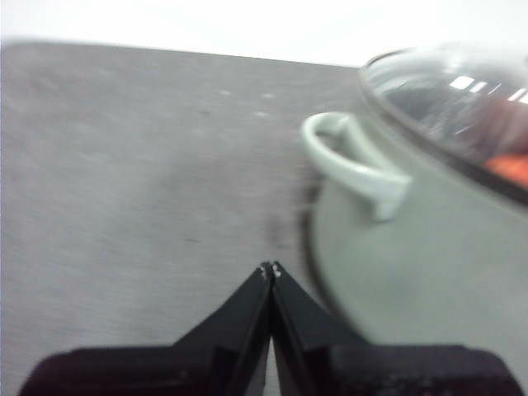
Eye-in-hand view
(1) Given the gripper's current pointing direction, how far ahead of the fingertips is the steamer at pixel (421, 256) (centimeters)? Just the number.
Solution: 4.3
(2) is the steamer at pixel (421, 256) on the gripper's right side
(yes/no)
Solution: yes
